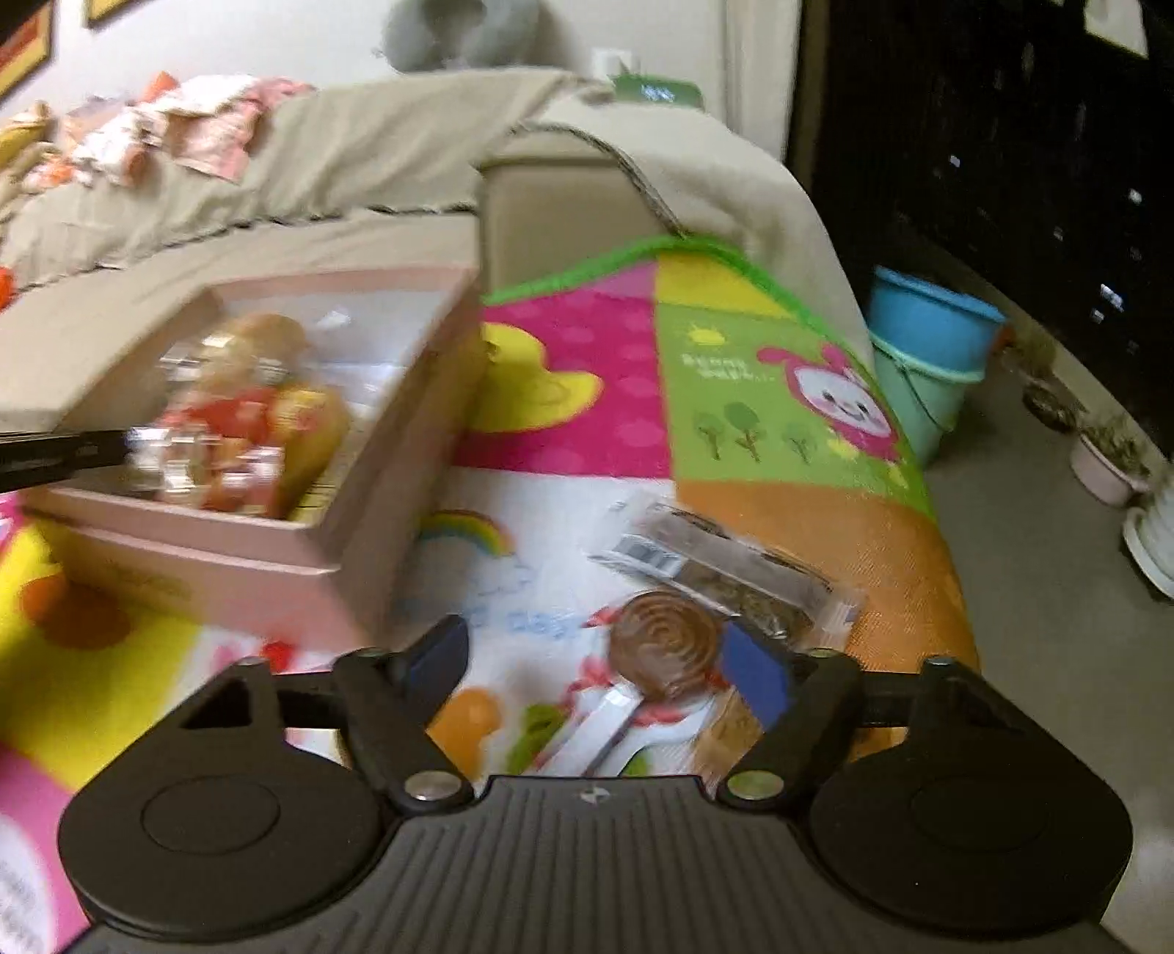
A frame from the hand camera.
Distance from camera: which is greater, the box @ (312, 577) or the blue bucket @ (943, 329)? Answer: blue bucket
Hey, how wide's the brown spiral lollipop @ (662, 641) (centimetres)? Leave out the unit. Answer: 3.6
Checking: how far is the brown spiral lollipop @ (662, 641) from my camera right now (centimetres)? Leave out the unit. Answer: 17.5
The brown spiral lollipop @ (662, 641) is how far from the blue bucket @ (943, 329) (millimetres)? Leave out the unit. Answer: 1013
